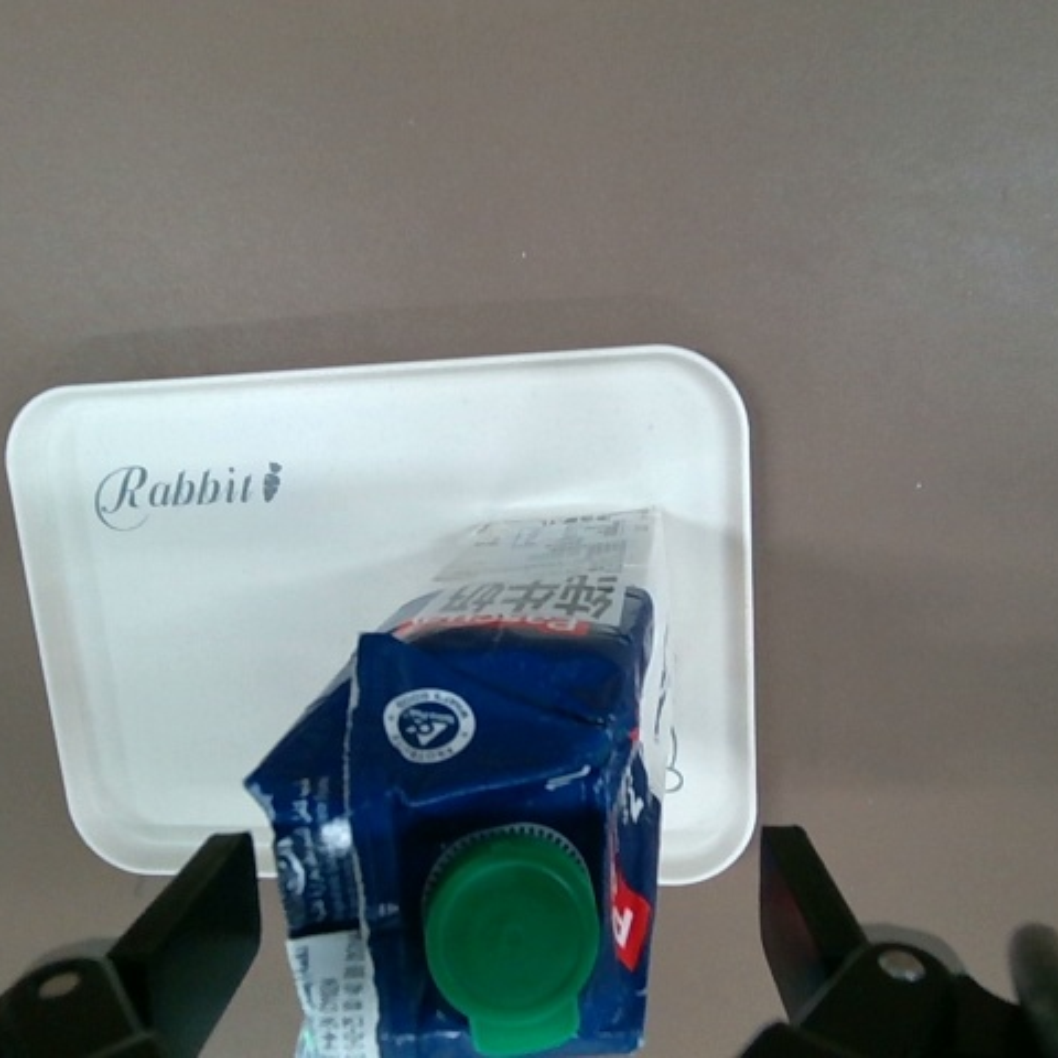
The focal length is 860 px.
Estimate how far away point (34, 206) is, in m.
0.346
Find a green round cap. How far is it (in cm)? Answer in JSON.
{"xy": [512, 948], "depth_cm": 14.6}
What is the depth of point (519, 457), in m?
0.335
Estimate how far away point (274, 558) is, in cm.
35.7
